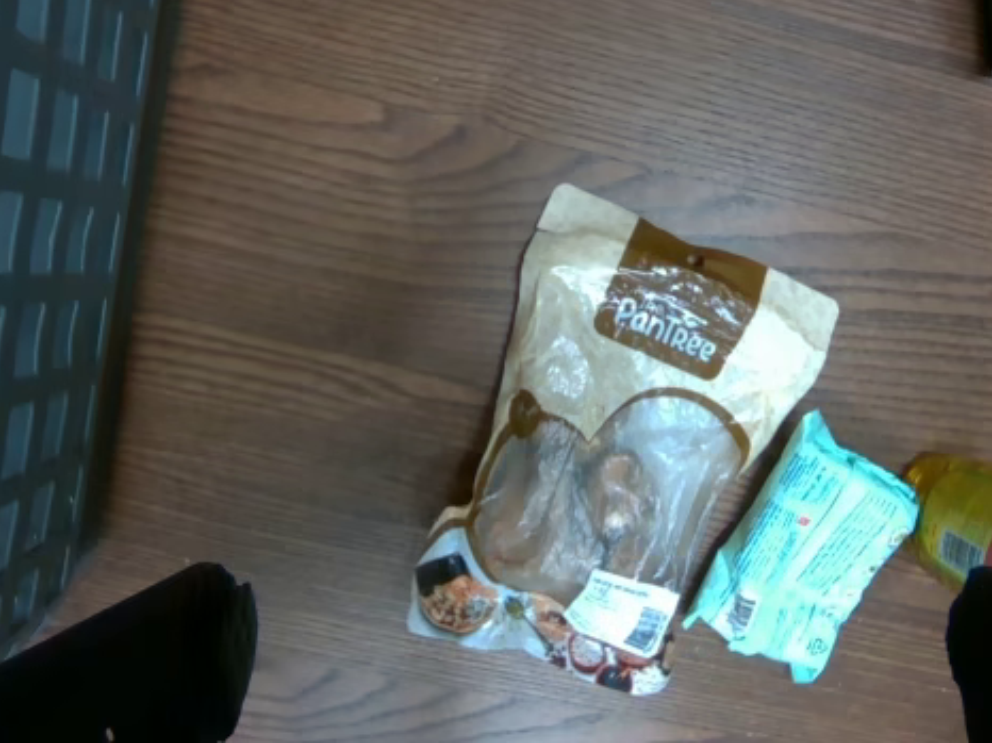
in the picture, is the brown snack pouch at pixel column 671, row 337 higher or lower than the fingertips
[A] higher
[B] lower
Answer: A
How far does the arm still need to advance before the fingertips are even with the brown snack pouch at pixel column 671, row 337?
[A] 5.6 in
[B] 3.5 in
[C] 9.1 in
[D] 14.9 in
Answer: C
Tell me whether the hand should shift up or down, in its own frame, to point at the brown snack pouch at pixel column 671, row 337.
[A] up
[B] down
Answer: B
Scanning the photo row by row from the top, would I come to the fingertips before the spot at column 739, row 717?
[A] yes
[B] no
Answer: A
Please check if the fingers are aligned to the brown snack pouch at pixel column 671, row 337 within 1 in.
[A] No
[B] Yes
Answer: A
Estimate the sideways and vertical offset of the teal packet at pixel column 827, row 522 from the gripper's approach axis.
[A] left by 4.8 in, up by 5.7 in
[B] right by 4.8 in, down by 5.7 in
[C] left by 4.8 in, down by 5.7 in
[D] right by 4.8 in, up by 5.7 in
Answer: B
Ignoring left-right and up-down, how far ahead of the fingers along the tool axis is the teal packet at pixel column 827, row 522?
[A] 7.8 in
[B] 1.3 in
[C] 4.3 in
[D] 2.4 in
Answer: A
